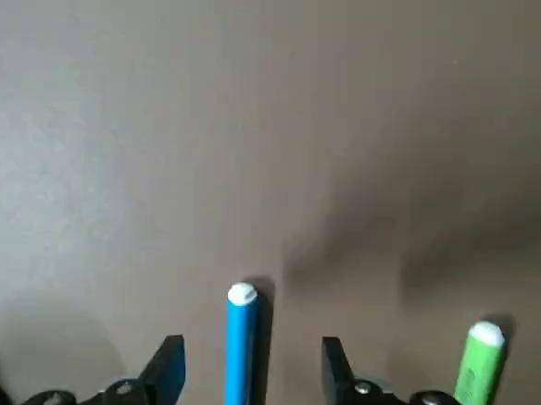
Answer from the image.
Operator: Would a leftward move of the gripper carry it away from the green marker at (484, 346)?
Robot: Yes
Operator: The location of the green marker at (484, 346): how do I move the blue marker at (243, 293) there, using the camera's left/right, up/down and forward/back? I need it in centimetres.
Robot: Right: 12.2 cm, down: 2.6 cm and back: 0.5 cm
